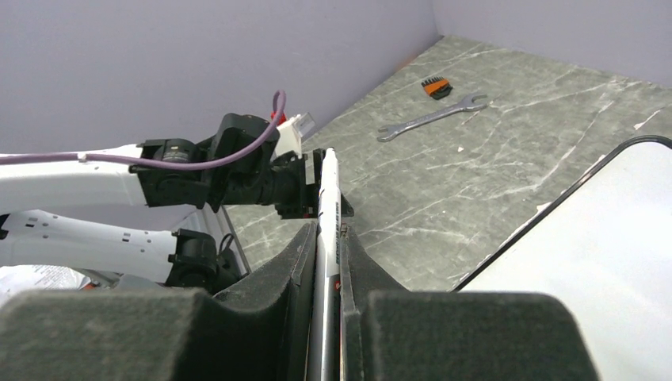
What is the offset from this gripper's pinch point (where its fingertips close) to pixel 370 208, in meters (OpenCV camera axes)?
(0.056, 0.016, 0.466)

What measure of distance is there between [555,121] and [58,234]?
0.744 metres

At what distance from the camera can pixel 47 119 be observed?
599mm

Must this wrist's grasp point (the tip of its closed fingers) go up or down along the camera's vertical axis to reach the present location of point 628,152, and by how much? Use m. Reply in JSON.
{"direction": "up", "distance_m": 0.051}

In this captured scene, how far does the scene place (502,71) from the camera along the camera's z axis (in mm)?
699

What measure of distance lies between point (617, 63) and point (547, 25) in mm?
137

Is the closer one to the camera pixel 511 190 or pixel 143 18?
pixel 511 190

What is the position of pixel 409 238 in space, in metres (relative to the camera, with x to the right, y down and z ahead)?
(0.106, 0.078, 0.541)

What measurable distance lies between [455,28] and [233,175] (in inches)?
27.64

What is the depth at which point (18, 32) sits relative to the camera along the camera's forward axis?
530mm

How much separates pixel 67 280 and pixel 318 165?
561 millimetres

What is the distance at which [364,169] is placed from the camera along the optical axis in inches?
26.98

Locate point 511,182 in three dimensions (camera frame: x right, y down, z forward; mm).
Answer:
(262, -9, 529)

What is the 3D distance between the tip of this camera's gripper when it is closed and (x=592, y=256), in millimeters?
275

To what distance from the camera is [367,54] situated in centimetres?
84.2

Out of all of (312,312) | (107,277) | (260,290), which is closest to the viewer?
(260,290)

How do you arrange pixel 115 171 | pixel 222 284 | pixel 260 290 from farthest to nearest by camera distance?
pixel 222 284 > pixel 115 171 > pixel 260 290

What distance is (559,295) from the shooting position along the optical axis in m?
0.313

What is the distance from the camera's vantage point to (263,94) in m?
0.766

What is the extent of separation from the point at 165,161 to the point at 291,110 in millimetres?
463

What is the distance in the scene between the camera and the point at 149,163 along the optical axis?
0.379 metres

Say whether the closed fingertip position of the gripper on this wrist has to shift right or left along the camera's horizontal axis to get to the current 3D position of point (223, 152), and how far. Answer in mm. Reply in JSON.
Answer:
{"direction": "left", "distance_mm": 131}

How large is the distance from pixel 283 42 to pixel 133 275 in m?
0.528

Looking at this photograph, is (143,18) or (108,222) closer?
(143,18)

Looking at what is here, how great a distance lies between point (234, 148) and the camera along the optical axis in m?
0.400

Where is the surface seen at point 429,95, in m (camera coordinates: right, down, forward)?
(0.190, -0.203, 0.749)

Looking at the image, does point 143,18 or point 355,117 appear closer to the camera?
point 143,18
